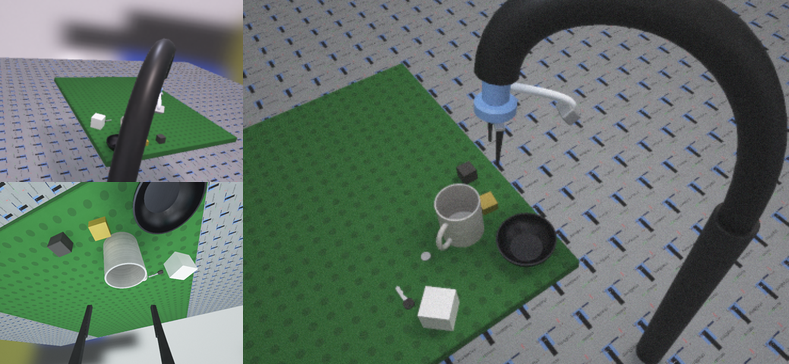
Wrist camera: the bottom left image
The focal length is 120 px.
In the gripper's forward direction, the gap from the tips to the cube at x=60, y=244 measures 0.144 metres.
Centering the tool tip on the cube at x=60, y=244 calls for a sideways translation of 0.120 metres to the left.
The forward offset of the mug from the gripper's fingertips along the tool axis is 0.119 metres.
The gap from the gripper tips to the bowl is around 0.214 metres.
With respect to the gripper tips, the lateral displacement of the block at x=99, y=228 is 0.042 metres to the left.
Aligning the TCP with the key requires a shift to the right.
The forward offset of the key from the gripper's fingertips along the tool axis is 0.223 metres.
